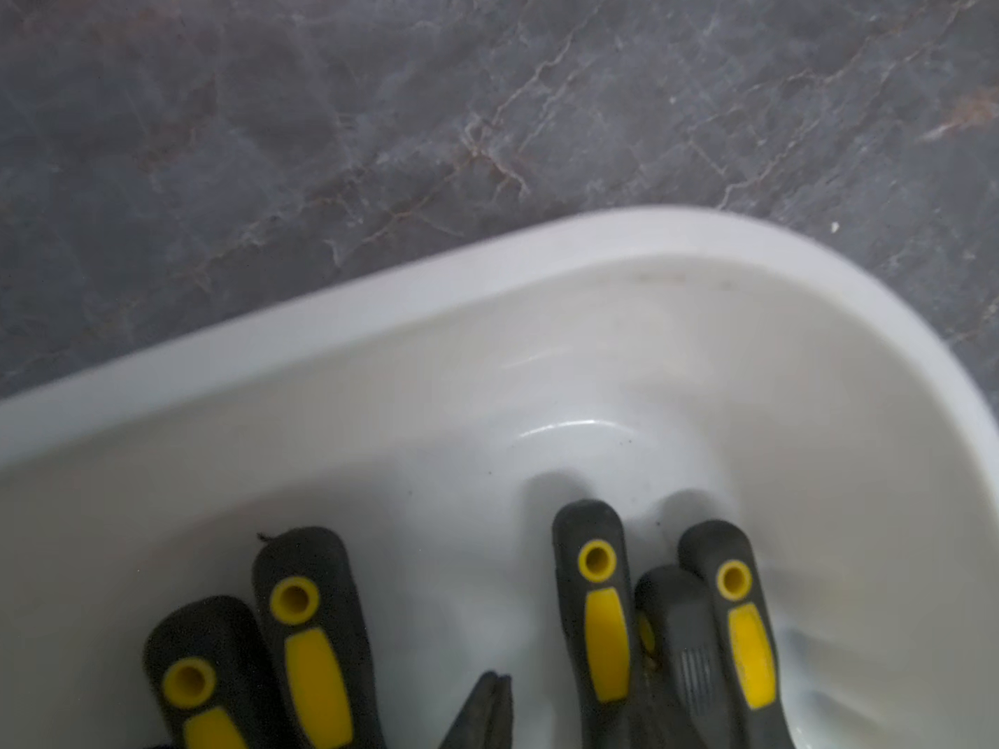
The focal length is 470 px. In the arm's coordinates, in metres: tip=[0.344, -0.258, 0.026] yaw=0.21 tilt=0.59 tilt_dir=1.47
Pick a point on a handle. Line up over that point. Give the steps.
Handle: at (310, 613)
Going straight down, the gripper lands at: (563, 676)
Gap right in the image ≈ -0.050 m
Gap up in the image ≈ 0.017 m
Image right, in the arm's axes = (cos(yaw), sin(yaw)) = (cos(0.21), sin(0.21)) = (0.978, 0.208)
Image up, in the arm's axes = (-sin(yaw), cos(yaw)) = (-0.208, 0.978)
Move = gap right · image right + gap up · image up = -0.050 · (0.978, 0.208) + 0.017 · (-0.208, 0.978) = (-0.052, 0.006) m
Goal = tip + move = (0.344, -0.258) + (-0.052, 0.006) = (0.292, -0.252) m
Length of the move = √((-0.052)² + 0.006²) = 0.052 m
Lined up before moving (within 0.02 m)? 0.052 ≥ 0.02, so no
